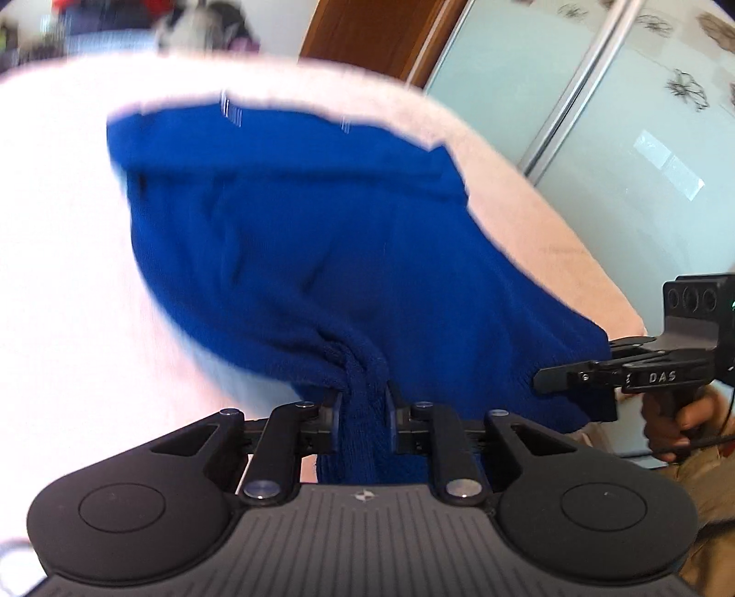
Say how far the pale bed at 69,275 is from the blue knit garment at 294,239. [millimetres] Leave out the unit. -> 169
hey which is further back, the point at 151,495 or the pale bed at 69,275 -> pale bed at 69,275
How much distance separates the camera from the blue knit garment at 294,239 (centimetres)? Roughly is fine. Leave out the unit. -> 24
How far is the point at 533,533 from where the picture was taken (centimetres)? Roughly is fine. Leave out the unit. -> 4
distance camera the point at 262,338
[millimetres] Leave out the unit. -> 183
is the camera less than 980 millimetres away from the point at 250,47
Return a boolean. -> False
